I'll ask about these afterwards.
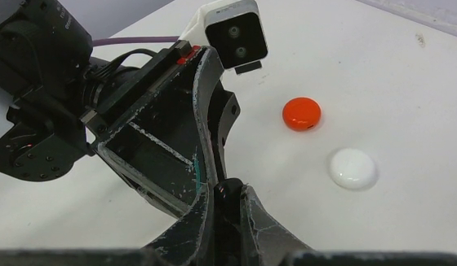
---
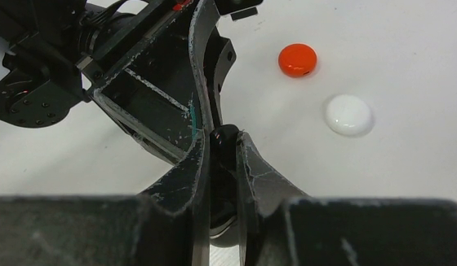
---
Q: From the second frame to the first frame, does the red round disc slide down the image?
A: Yes.
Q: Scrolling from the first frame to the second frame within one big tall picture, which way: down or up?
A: Down.
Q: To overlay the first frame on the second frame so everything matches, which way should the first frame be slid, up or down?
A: Up.
